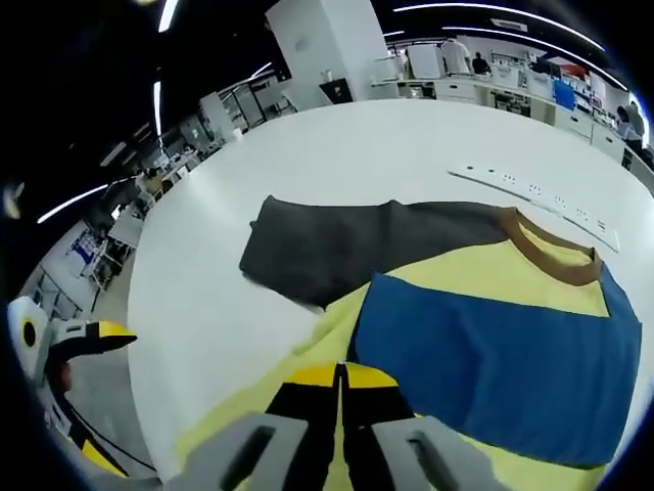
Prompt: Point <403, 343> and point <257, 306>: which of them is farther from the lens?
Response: point <257, 306>

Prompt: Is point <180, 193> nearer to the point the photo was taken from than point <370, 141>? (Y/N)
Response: N

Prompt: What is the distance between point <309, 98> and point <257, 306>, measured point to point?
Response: 299.3 cm

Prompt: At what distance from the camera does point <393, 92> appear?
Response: 185.5 cm

